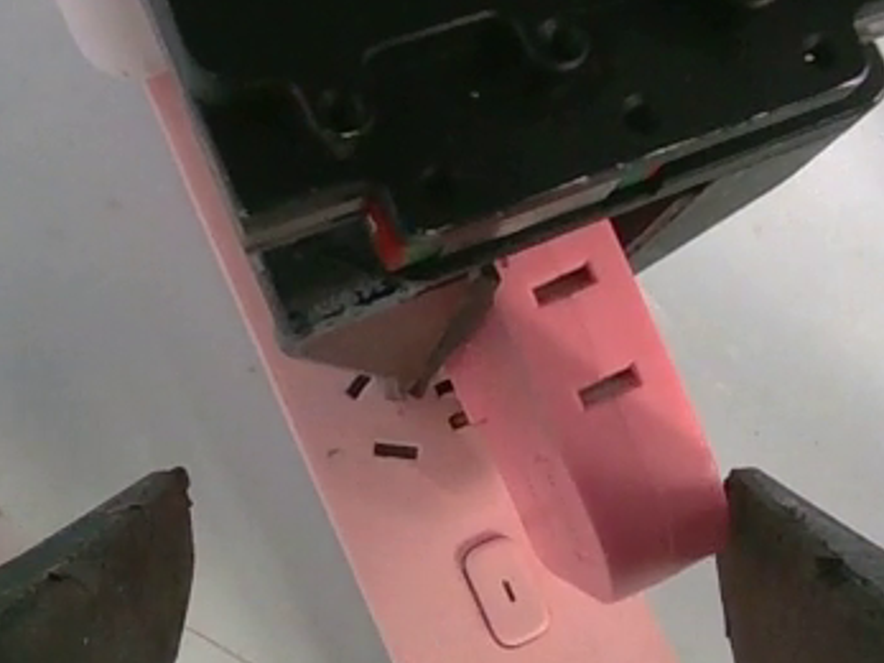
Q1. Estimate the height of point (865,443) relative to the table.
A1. 0.0 in

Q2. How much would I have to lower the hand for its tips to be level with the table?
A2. 2.6 in

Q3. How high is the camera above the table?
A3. 8.5 in

